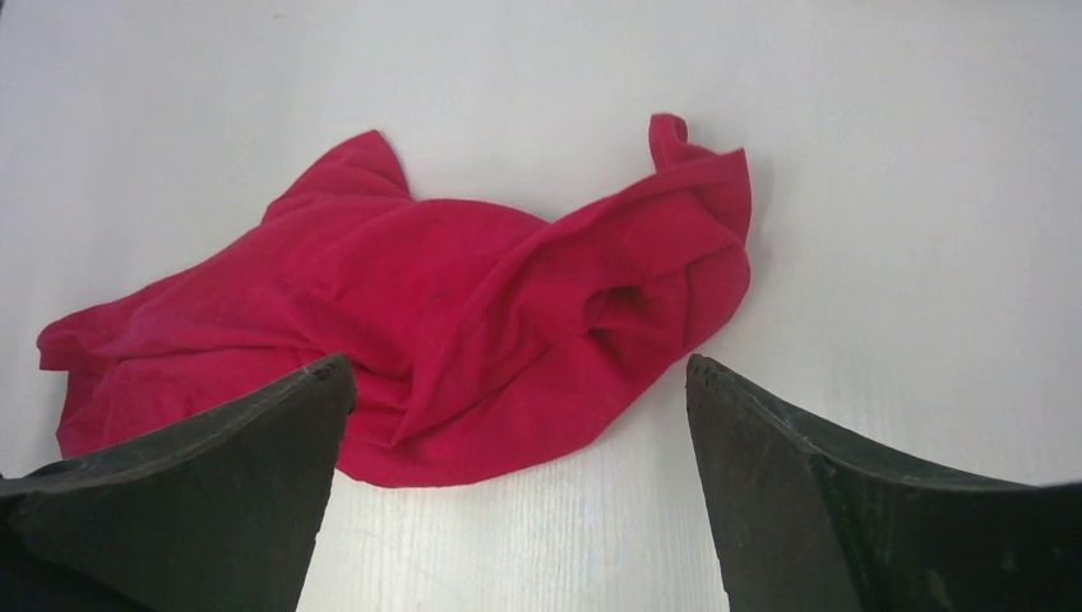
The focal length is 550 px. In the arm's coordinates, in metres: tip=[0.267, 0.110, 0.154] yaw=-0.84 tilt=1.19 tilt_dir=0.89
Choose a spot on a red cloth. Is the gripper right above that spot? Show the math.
Red cloth: at (508, 319)
Spot straight below the gripper: (614, 406)
Error right in the picture ≈ -0.045 m
Error up in the picture ≈ 0.041 m
Picture right, in the arm's axes = (cos(yaw), sin(yaw)) = (cos(-0.84), sin(-0.84)) = (0.667, -0.745)
Picture up, in the arm's axes = (-sin(yaw), cos(yaw)) = (0.745, 0.667)
Move = error right × picture right + error up × picture up = -0.045 × (0.667, -0.745) + 0.041 × (0.745, 0.667) = (0.001, 0.061) m
Goal = tip + move = (0.267, 0.110) + (0.001, 0.061) = (0.268, 0.171) m
Length of the move = √(0.001² + 0.061²) = 0.061 m
Lined up (within 0.02 m)? 0.061 ≥ 0.02, so no
